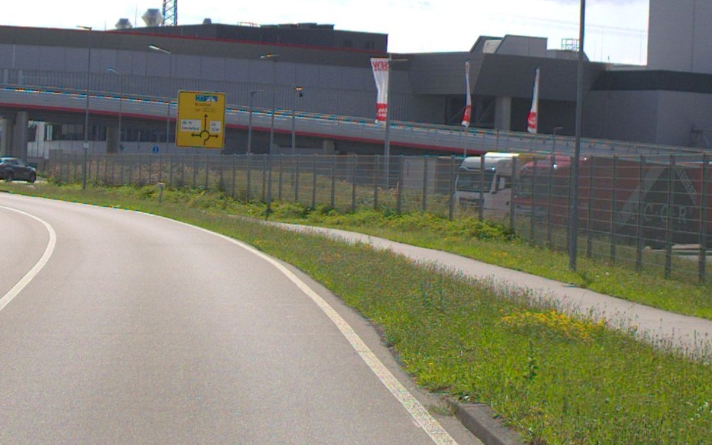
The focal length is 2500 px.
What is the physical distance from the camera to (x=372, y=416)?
15.4 m

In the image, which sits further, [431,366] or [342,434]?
[431,366]

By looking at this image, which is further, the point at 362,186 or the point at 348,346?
the point at 362,186

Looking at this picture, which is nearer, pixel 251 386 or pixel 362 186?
pixel 251 386

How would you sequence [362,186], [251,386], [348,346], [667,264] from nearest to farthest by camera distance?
[251,386] < [348,346] < [667,264] < [362,186]

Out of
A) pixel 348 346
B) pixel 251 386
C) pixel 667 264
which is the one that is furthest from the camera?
pixel 667 264

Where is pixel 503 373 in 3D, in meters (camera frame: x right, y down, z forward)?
(1.01, 1.03, 17.31)

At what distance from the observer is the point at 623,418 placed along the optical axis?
1384 cm

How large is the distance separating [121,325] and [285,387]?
623 cm

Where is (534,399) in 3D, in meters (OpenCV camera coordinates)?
(1.04, 1.03, 14.71)

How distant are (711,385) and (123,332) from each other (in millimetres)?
6774

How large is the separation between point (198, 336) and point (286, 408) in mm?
6090

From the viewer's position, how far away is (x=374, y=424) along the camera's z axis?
14918 mm

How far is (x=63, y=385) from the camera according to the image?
670 inches

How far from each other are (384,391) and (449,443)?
321cm

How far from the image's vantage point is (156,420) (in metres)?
14.9

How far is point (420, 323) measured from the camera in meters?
23.8

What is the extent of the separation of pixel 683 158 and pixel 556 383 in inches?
998

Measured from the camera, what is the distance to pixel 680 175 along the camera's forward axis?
138 feet

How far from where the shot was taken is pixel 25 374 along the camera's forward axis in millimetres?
17742

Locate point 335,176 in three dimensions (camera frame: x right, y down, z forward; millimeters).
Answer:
(-644, -1425, 77815)

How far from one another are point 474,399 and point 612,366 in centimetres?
253

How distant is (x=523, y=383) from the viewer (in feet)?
53.6
